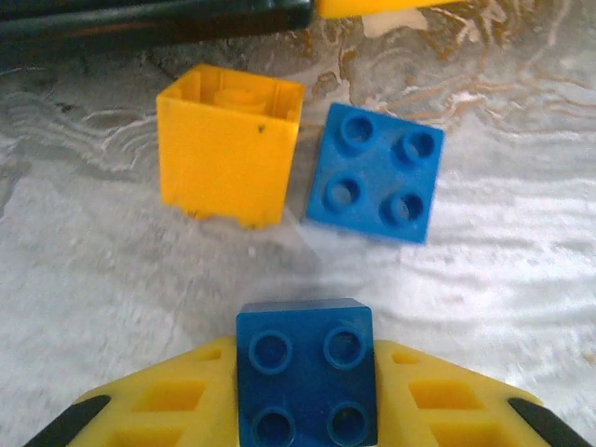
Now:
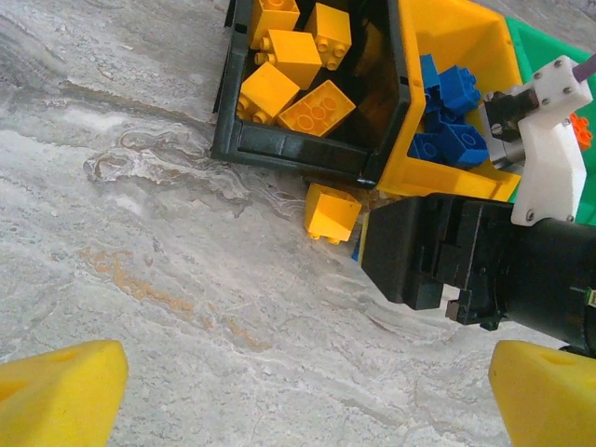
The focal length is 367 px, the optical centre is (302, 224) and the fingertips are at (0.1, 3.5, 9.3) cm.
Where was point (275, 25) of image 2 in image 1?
out of view
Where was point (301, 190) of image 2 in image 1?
[148, 90]
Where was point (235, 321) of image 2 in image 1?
out of view
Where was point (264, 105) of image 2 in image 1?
out of view
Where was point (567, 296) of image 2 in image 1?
out of view
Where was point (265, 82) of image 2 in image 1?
out of view
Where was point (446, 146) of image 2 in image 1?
out of view
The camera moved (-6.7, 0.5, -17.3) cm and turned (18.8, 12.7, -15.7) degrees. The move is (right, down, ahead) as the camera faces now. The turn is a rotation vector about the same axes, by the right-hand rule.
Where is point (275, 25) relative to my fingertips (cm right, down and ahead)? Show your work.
Match in image 1: out of view, so can't triangulate
Depth ≈ 28.1 cm
Right of the camera ≈ -2.1 cm
Down from the camera ≈ -15.4 cm
From the fingertips = (right, down, depth) - fingertips = (-2.1, -15.4, 28.1) - (0.1, 3.5, 9.3) = (-2.2, -18.9, 18.8) cm
Between the fingers? no
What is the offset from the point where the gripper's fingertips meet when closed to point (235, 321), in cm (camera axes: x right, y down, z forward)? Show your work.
Match in image 1: out of view, so can't triangulate
Depth ≈ 22.8 cm
Right of the camera = (x - centre x) × depth / focal length = (235 - 302) × 22.8 / 367 = -4.2 cm
Down from the camera = (y - centre y) × depth / focal length = (321 - 224) × 22.8 / 367 = 6.0 cm
From the fingertips = (right, down, depth) - fingertips = (-4.2, 6.0, 22.8) - (0.1, 3.5, 9.3) = (-4.3, 2.5, 13.5) cm
Between the fingers? no
